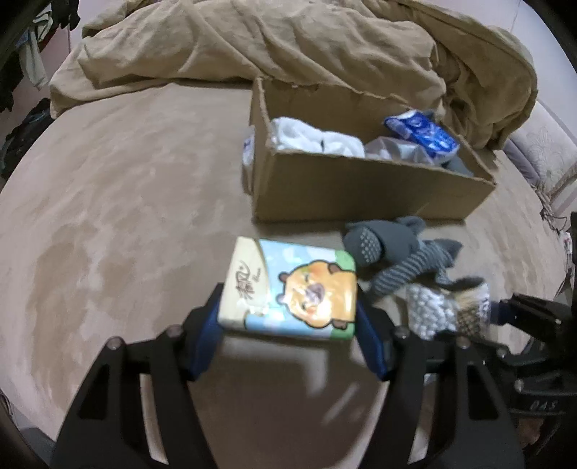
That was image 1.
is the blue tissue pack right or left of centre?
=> Right
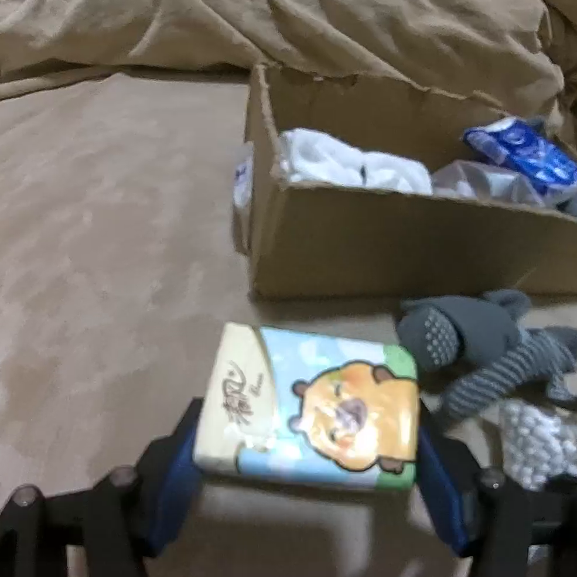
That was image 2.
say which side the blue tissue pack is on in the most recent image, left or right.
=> Right
